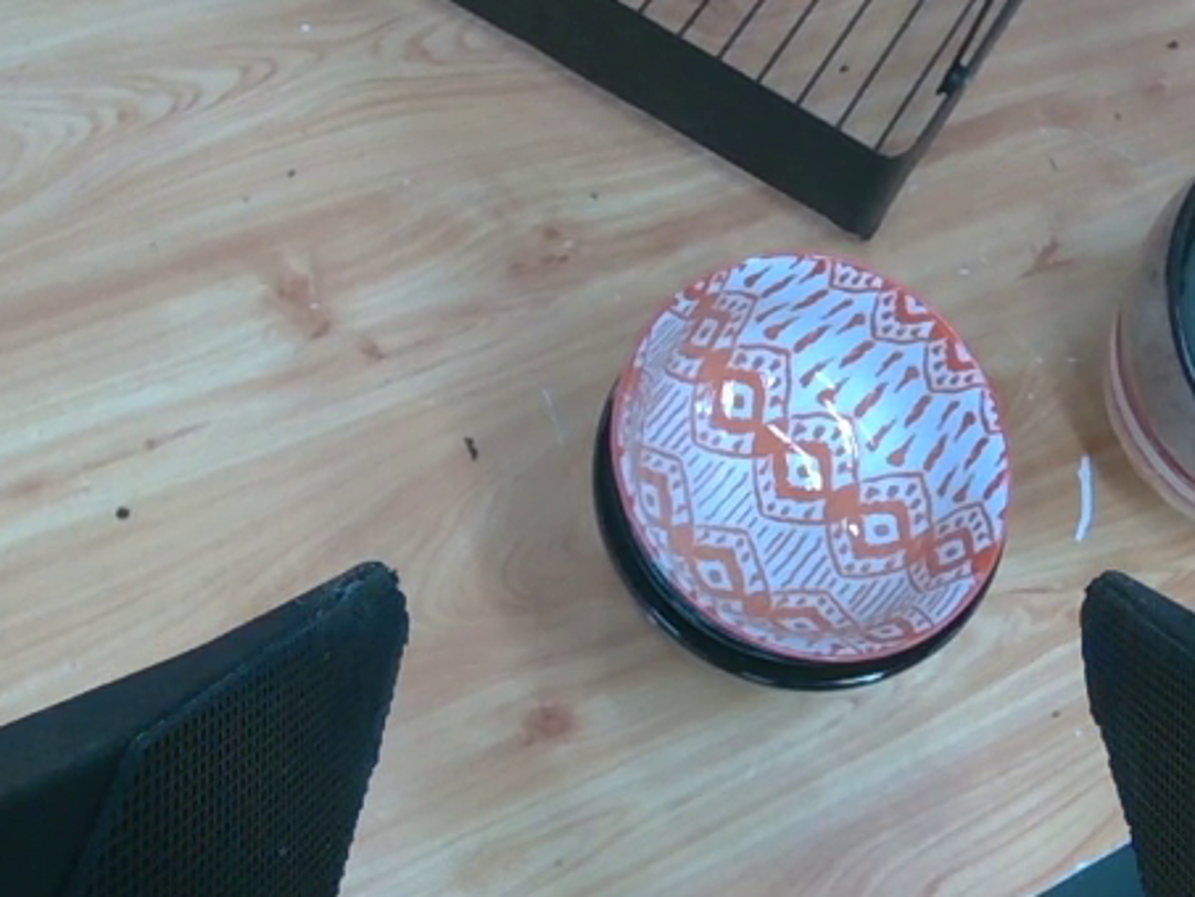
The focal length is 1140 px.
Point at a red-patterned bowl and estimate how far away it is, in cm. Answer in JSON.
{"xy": [803, 439], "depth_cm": 36.3}
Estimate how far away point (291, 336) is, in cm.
39.0
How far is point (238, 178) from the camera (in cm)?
40.8
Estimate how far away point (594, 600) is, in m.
0.377
